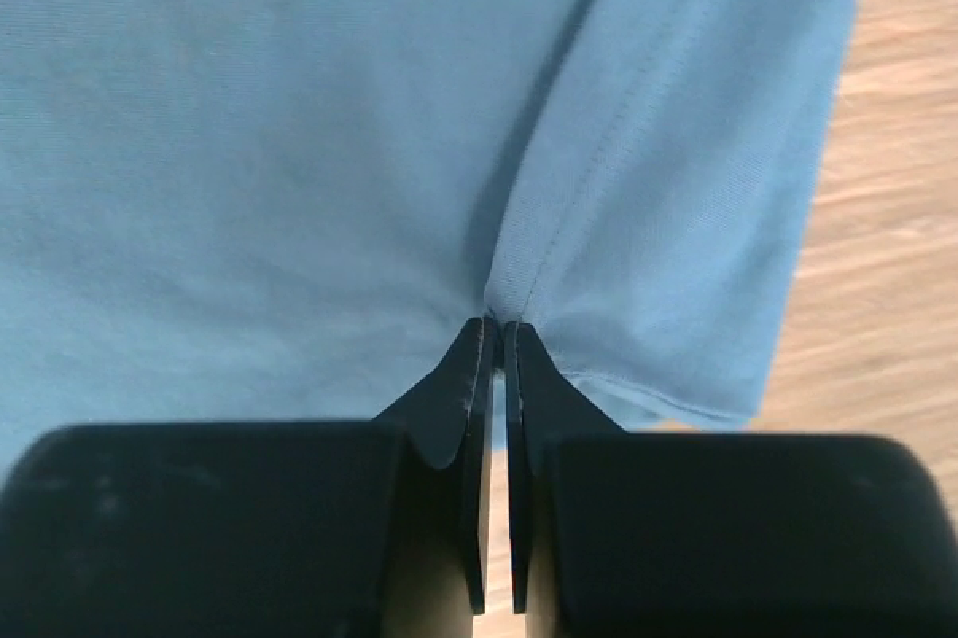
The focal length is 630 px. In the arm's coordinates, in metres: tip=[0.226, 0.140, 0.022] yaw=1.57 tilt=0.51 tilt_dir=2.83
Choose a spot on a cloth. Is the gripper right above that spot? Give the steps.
Cloth: at (320, 123)
Where the gripper would land: (498, 336)
Offset right in the picture ≈ -0.037 m
Offset up in the picture ≈ 0.050 m
Picture right, in the arm's axes = (cos(yaw), sin(yaw)) = (cos(1.57), sin(1.57)) = (0.001, 1.000)
Picture up, in the arm's axes = (-sin(yaw), cos(yaw)) = (-1.000, 0.001)
Move = offset right · picture right + offset up · picture up = -0.037 · (0.001, 1.000) + 0.050 · (-1.000, 0.001) = (-0.050, -0.037) m
New position = tip + move = (0.226, 0.140) + (-0.050, -0.037) = (0.176, 0.103) m
Distance to move = √((-0.050)² + (-0.037)²) = 0.062 m
Lined up (within 0.02 m)? 0.062 ≥ 0.02, so no
